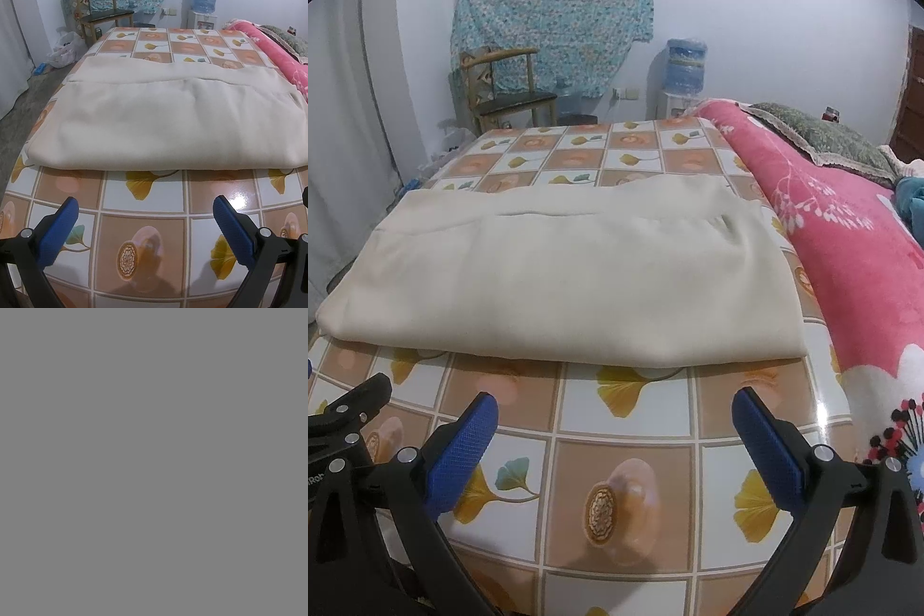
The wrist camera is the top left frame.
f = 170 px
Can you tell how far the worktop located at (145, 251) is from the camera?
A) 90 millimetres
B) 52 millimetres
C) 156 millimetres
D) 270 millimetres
C
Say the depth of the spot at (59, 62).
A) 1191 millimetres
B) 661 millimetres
A
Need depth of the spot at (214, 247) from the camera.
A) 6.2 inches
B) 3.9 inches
A
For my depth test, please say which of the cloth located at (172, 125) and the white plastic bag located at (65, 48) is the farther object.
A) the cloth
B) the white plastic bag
B
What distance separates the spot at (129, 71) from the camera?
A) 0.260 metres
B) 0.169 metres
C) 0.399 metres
A
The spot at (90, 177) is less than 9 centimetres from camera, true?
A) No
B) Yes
A
